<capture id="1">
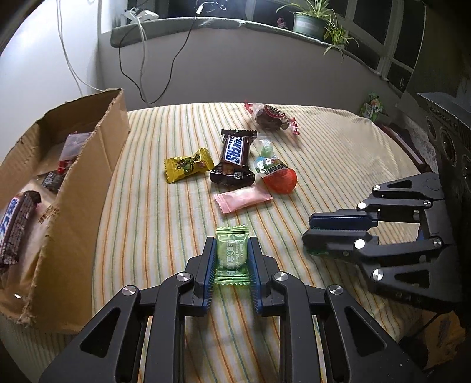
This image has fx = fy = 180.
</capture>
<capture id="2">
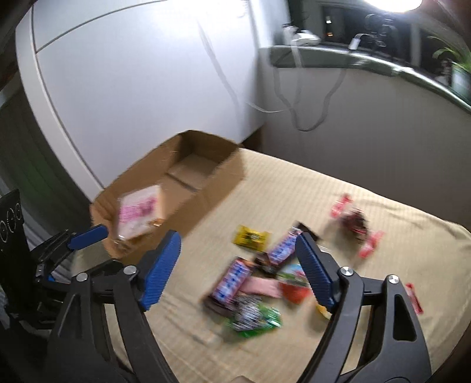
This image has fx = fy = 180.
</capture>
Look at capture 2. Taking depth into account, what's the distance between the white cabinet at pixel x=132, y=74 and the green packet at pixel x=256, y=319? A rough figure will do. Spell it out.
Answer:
forty-six centimetres
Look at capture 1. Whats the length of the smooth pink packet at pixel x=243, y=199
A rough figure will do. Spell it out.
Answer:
five centimetres
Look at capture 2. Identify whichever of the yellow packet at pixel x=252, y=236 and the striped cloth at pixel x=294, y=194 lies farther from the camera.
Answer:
the striped cloth
